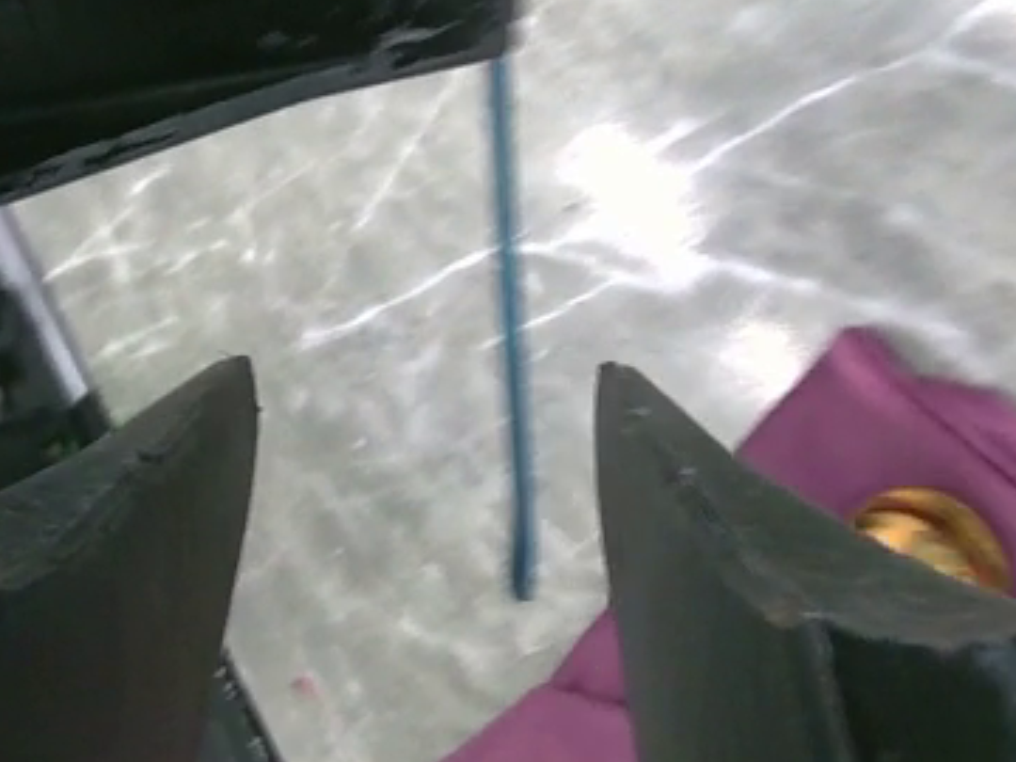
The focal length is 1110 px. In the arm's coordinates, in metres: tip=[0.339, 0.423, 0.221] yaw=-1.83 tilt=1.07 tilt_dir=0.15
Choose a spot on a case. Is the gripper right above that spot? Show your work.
Case: at (890, 441)
Where the gripper would land: (858, 355)
Gap right in the image ≈ 0.008 m
Gap up in the image ≈ -0.023 m
Image right, in the arm's axes = (cos(yaw), sin(yaw)) = (cos(-1.83), sin(-1.83)) = (-0.256, -0.967)
Image up, in the arm's axes = (-sin(yaw), cos(yaw)) = (0.967, -0.256)
Move = gap right × image right + gap up × image up = 0.008 × (-0.256, -0.967) + (-0.023) × (0.967, -0.256) = (-0.024, -0.002) m
Target = tip + move = (0.339, 0.423) + (-0.024, -0.002) = (0.315, 0.421) m
Distance to move = √((-0.024)² + (-0.002)²) = 0.024 m
Lined up (within 0.02 m)? 0.024 ≥ 0.02, so no
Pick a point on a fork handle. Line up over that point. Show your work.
Fork handle: at (509, 232)
Where the gripper would land: (858, 355)
Gap right in the image ≈ -0.123 m
Gap up in the image ≈ 0.040 m
Image right, in the arm's axes = (cos(yaw), sin(yaw)) = (cos(-1.83), sin(-1.83)) = (-0.256, -0.967)
Image up, in the arm's axes = (-sin(yaw), cos(yaw)) = (0.967, -0.256)
Move = gap right × image right + gap up × image up = -0.123 × (-0.256, -0.967) + 0.040 × (0.967, -0.256) = (0.070, 0.109) m
Target = tip + move = (0.339, 0.423) + (0.070, 0.109) = (0.409, 0.532) m
Distance to move = √(0.070² + 0.109²) = 0.130 m
Lined up before moving (within 0.02 m)? 0.130 ≥ 0.02, so no
